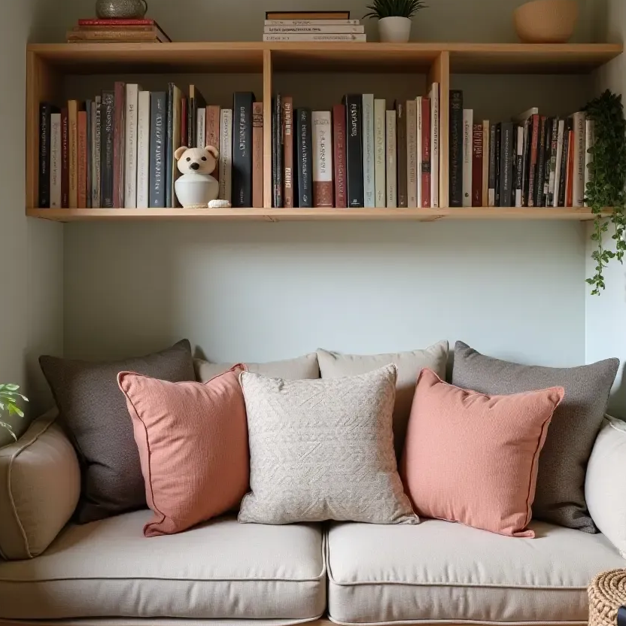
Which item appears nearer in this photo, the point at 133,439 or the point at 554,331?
the point at 133,439

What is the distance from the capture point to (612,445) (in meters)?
2.25

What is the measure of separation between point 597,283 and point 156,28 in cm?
166

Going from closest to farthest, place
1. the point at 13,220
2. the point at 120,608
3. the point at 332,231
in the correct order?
the point at 120,608
the point at 13,220
the point at 332,231

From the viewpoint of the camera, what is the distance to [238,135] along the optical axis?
2.54m

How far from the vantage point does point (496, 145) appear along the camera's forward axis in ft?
8.41

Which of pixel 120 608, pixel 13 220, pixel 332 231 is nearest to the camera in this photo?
pixel 120 608

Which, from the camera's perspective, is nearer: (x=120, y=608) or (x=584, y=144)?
(x=120, y=608)

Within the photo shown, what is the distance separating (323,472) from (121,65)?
5.03ft

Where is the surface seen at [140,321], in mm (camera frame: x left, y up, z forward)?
(626, -31, 2826)

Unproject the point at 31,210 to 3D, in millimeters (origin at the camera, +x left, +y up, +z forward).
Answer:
(887, 325, 2454)

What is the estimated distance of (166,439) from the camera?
2.25 m

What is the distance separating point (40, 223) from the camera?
102 inches

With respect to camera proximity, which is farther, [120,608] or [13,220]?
[13,220]

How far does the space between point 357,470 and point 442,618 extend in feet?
1.51

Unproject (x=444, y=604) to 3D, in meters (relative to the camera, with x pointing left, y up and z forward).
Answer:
(-0.34, -0.75, 2.01)

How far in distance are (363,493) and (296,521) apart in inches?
8.6

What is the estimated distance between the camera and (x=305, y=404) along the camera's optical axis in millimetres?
2329

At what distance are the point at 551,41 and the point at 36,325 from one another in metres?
1.94

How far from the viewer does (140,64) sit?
2634 millimetres

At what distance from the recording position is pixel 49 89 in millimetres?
2620

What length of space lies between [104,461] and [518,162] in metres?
1.63

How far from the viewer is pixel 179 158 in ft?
8.21
